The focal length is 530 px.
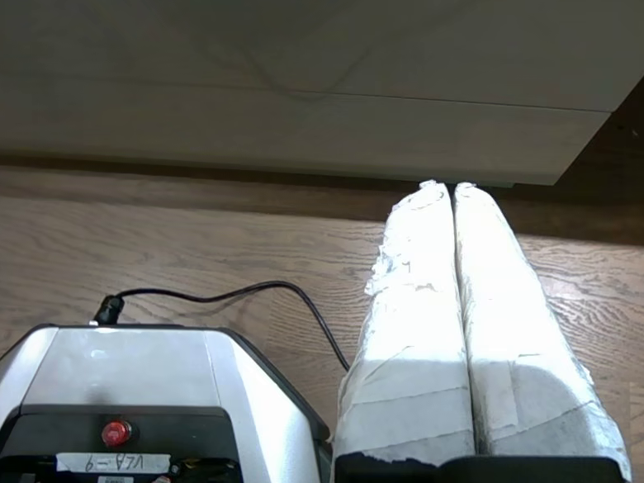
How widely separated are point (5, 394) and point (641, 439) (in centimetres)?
88.5

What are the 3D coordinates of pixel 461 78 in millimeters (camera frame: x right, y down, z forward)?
(149, -176, 550)

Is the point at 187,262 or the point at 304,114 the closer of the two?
the point at 304,114

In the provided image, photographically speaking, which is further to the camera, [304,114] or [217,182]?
[217,182]

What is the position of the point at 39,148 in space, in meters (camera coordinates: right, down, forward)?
(-0.459, -0.155, 0.947)

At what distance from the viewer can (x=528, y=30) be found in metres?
0.453

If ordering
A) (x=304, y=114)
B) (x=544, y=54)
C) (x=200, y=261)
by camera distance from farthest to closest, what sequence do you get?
(x=200, y=261)
(x=304, y=114)
(x=544, y=54)

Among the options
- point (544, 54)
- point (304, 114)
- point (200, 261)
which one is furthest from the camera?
point (200, 261)

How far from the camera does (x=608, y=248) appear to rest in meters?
0.854

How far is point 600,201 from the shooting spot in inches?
34.49

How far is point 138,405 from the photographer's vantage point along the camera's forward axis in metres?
0.662

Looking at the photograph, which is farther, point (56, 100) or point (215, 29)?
point (56, 100)

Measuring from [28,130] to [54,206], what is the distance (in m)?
0.190

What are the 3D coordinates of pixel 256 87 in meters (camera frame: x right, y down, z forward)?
(-0.075, -0.182, 0.641)

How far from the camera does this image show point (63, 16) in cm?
55.8

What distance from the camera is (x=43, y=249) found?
1010mm

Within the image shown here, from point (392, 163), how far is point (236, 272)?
1.100 feet

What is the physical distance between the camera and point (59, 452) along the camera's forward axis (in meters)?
0.660

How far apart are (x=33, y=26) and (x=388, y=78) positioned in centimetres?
36.6

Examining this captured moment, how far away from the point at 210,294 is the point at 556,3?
71.3 cm

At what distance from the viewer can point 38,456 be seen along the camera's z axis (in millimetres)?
663

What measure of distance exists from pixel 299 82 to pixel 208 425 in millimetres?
410

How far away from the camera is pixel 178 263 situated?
0.966 metres
